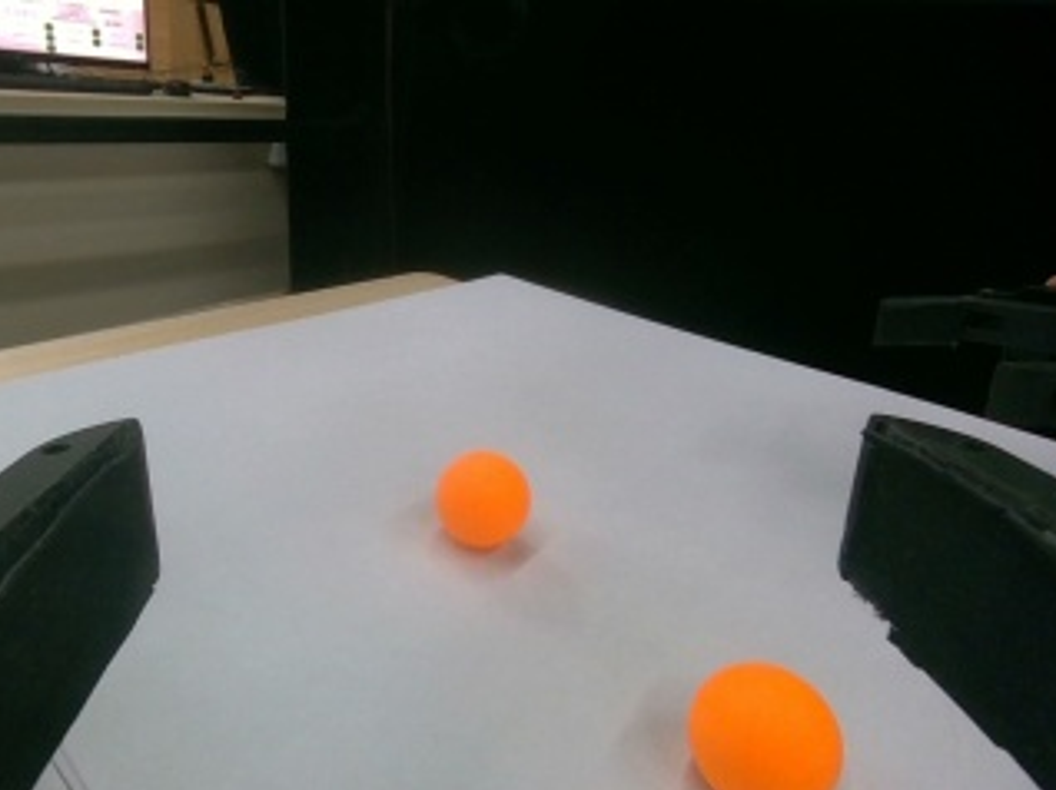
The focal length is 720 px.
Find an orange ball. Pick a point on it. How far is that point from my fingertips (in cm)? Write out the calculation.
Where the fingertips would meet: pixel (487, 445), depth ~ 11.4 cm
Orange ball: pixel (765, 728), depth ~ 19.0 cm
Forward = object depth - fingertip depth = 19.0 - 11.4 = 7.6 cm
Right of the fingertips ~ 8.1 cm
Down from the fingertips ~ 8.1 cm
Straight-line distance = sqrt(forward**2 + right**2 + down**2) = sqrt(7.6**2 + 8.1**2 + 8.1**2) = 13.7 cm
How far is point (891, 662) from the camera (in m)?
0.268
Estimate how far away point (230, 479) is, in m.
0.338
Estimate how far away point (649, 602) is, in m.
0.285
